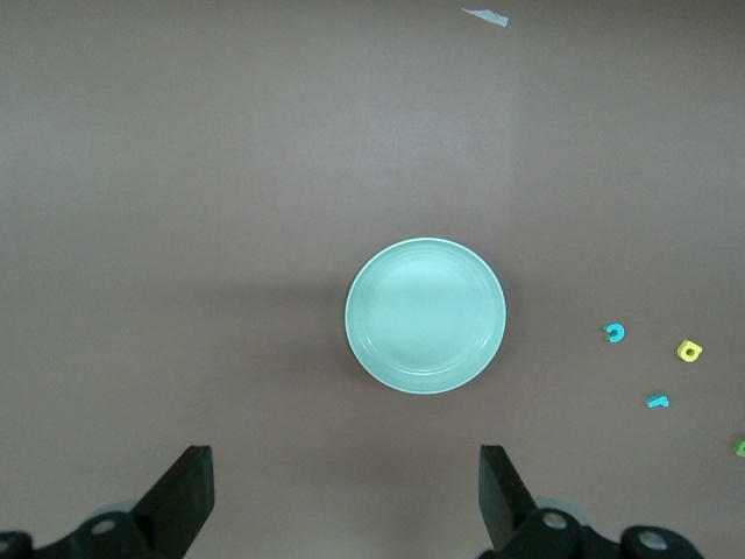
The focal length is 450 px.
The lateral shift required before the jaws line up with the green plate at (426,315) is 74 mm to the right.
